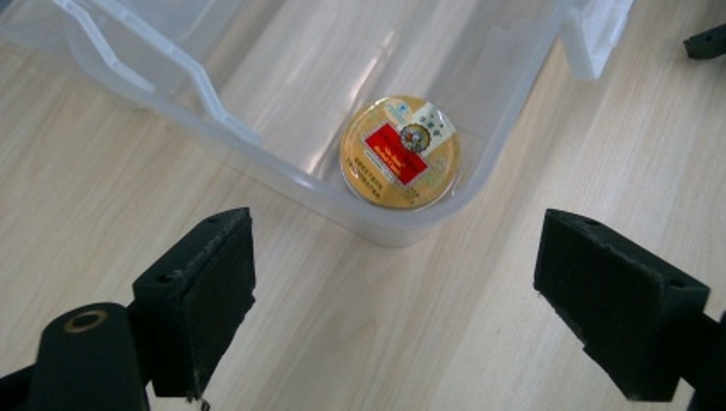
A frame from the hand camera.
The round gold candy tin: how wide? 0.068 meters
